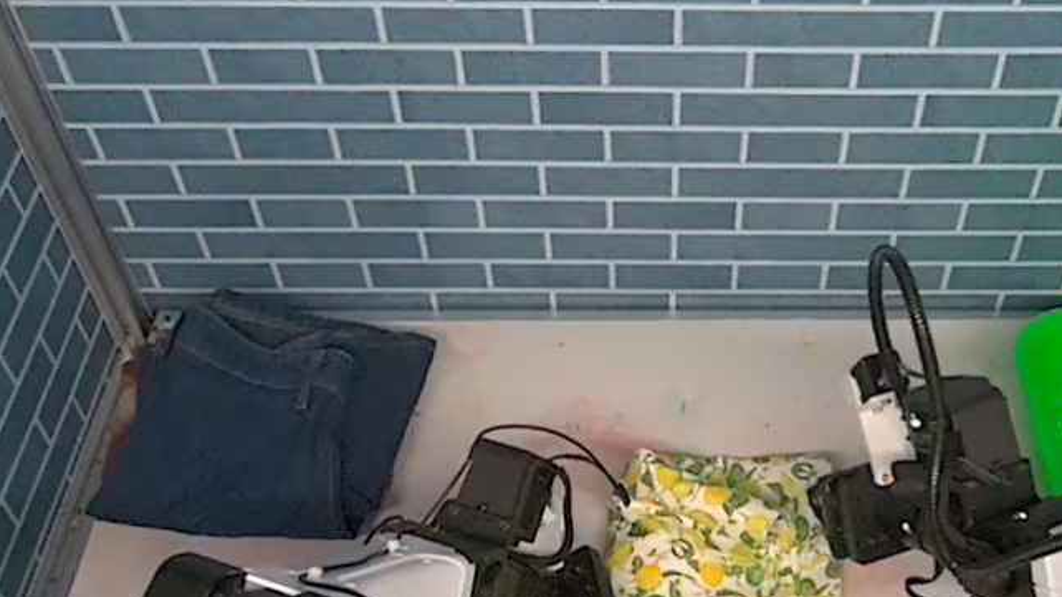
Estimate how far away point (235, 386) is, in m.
1.092
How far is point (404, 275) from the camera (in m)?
1.243
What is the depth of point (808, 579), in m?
1.034
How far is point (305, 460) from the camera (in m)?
1.027
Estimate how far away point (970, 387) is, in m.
0.792
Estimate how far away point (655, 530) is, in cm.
102.3
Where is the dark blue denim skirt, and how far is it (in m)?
(252, 414), 1.076 m
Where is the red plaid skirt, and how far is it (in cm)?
(134, 372), 112.3 cm
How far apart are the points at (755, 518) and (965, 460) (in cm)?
25.0
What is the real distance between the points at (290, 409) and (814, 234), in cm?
52.5
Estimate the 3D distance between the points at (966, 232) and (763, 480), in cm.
34.0
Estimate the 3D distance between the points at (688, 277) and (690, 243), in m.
0.040
